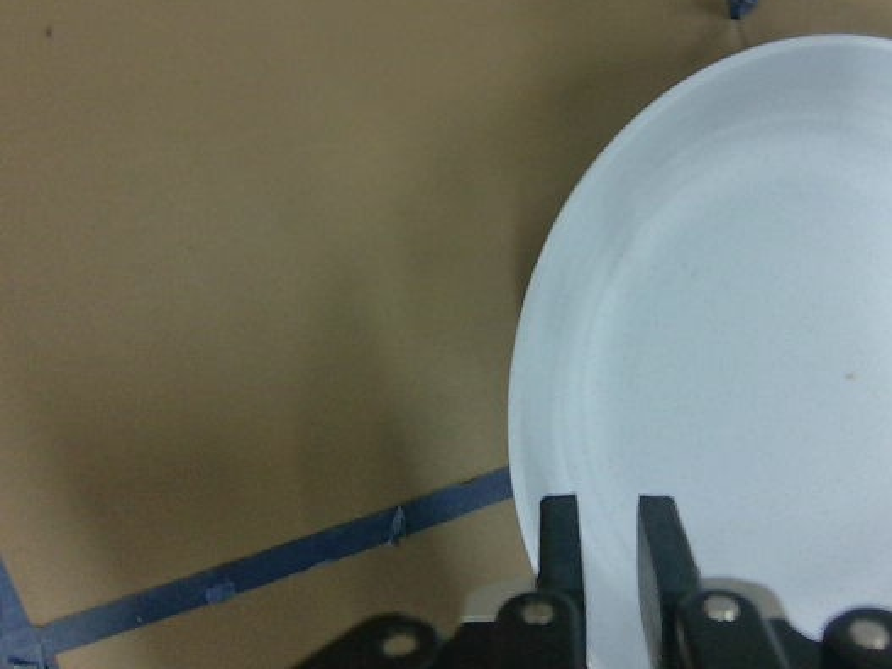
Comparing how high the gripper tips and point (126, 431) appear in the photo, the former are lower.
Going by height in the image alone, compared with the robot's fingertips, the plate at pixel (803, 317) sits higher.
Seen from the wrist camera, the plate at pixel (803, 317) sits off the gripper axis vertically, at 3.2 cm up.
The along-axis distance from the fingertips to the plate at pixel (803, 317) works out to 8.7 cm.
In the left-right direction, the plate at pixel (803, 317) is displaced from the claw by 6.6 cm right.
